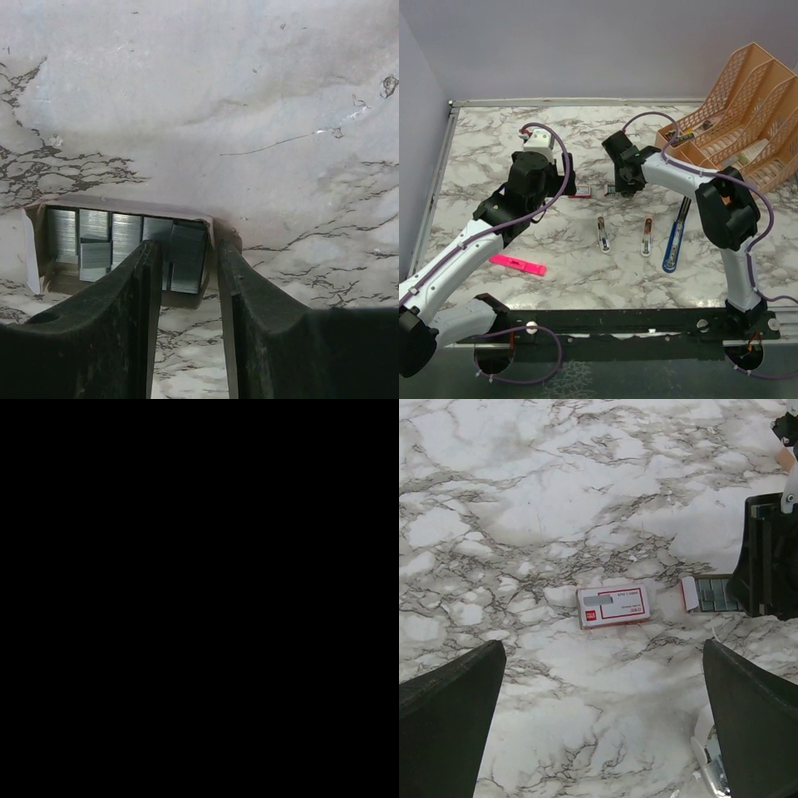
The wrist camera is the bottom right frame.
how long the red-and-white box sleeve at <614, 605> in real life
6.7 cm
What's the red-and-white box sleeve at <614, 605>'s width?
3.7 cm
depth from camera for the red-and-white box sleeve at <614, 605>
35.0 cm
